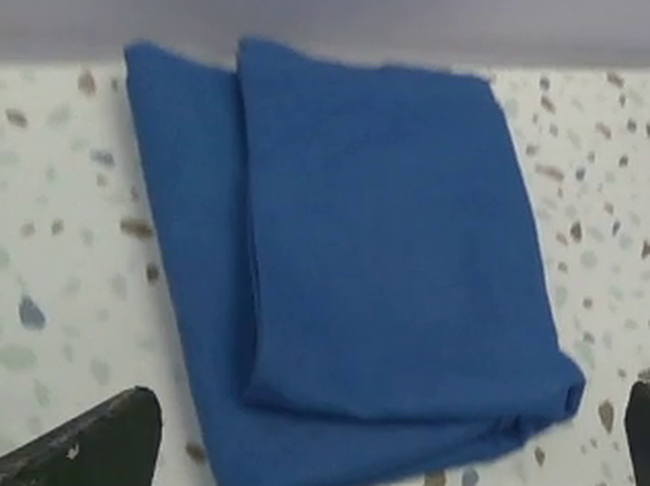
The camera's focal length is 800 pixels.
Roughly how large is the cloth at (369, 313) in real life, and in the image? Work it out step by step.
Real size ≈ 30.1 cm
Edge pixels: (308, 59), (408, 474)
Size in the image = √((408 − 308)² + (474 − 59)²) = 427 px
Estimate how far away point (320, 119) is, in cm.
55.4
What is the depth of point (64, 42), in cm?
55.0
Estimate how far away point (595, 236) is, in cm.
69.5
